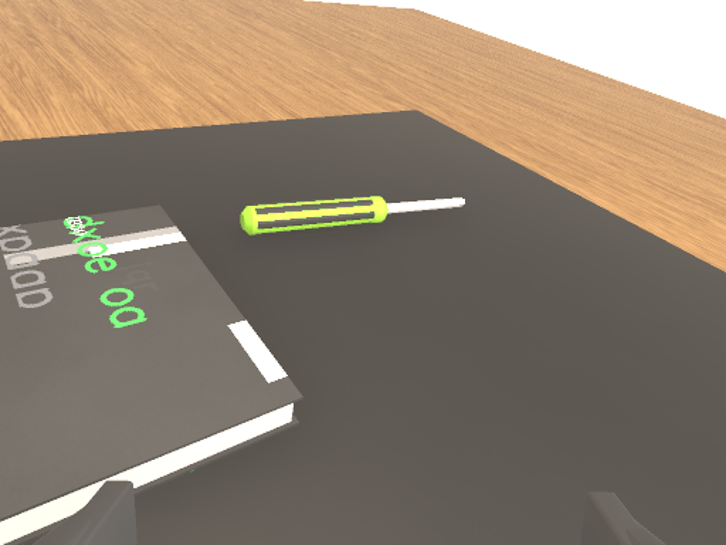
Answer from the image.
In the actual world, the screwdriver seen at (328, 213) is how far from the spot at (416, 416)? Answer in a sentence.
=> The straight-line distance between the screwdriver seen at (328, 213) and the spot at (416, 416) is 4.6 inches.
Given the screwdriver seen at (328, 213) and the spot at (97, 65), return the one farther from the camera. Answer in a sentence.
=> Of the screwdriver seen at (328, 213) and the spot at (97, 65), the one farther from the camera is the spot at (97, 65).
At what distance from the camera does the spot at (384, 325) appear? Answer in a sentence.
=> In this image, the depth of the spot at (384, 325) is roughly 8.3 inches.
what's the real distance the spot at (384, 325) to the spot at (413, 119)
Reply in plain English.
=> Straight-line distance, the spot at (384, 325) to the spot at (413, 119): 10.6 inches.
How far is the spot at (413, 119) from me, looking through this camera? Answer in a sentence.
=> The spot at (413, 119) has a depth from the camera of 17.1 inches.
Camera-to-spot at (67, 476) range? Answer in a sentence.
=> Measured from the camera, the spot at (67, 476) is 4.9 inches away.
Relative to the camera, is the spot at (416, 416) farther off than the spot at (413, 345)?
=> No.
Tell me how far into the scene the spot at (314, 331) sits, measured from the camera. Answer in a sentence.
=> The distance between the lens and the spot at (314, 331) is 7.9 inches.
